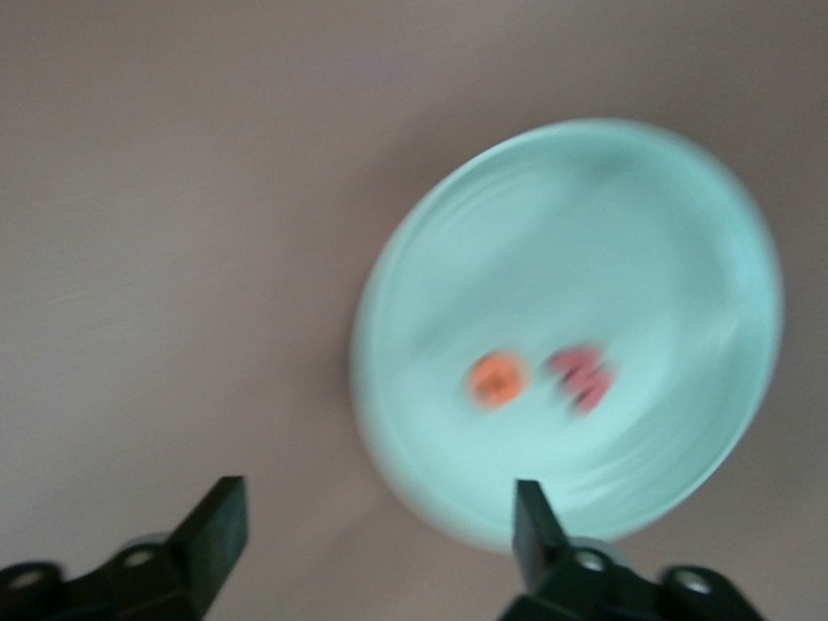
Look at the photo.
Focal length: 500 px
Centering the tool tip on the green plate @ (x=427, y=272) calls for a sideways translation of 0.6 inches to the right.
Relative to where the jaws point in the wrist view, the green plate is 2.8 inches up.
